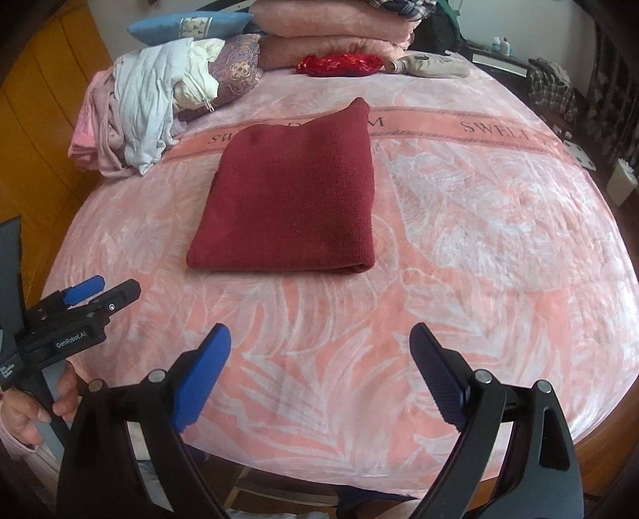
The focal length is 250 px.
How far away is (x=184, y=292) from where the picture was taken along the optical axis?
302 millimetres

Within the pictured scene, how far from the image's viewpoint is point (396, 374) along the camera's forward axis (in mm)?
205

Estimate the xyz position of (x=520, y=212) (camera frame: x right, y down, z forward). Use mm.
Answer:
(292, -75, 266)

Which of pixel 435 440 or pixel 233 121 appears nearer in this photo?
pixel 435 440

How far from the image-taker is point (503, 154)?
32.9 centimetres

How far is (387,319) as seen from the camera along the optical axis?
0.235m

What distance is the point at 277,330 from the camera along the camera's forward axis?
252 millimetres

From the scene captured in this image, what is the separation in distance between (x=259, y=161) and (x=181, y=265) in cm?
19.0

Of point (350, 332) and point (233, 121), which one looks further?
point (233, 121)

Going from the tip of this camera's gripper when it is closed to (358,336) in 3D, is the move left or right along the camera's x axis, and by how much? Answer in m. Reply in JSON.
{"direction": "right", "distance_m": 0.036}

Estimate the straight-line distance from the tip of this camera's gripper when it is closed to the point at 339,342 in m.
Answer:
0.114

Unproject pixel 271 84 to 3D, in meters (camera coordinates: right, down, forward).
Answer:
(-0.168, -0.610, 0.667)

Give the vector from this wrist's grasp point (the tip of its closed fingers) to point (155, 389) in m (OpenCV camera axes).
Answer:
(-0.059, 0.008, -0.065)

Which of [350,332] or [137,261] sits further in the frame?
[137,261]

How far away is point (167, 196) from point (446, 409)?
549 mm

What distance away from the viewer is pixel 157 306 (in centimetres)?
29.9

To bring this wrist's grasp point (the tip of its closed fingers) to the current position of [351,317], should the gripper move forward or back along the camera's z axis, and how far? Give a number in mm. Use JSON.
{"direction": "forward", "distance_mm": 115}

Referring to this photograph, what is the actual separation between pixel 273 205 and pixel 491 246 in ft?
0.894

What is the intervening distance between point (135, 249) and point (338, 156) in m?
0.399

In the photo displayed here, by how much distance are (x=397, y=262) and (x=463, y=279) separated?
79 millimetres

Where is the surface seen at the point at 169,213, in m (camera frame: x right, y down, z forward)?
(-0.285, -0.093, 0.394)

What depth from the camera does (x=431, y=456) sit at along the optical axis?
0.155 metres

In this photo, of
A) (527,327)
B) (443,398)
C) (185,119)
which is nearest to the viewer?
(443,398)

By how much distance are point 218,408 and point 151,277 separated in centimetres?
23.8

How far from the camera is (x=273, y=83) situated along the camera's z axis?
2.203ft

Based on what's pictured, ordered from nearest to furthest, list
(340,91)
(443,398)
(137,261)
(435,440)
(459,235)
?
(443,398), (435,440), (459,235), (137,261), (340,91)

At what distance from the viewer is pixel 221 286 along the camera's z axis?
0.295m
